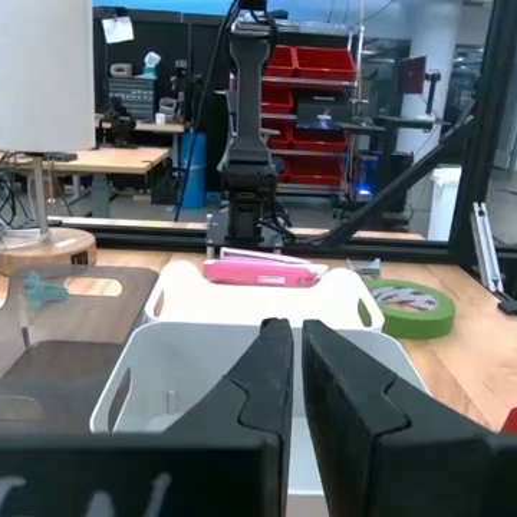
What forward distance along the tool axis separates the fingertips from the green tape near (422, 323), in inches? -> 14.5 in
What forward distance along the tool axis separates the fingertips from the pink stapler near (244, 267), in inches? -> 14.6 in
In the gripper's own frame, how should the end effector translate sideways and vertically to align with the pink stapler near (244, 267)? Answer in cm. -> 2.4 cm left, 11.9 cm down
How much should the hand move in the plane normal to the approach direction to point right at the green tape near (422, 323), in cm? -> 17.4 cm right, 18.4 cm down
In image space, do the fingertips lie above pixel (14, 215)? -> no
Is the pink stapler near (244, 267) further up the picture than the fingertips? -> yes
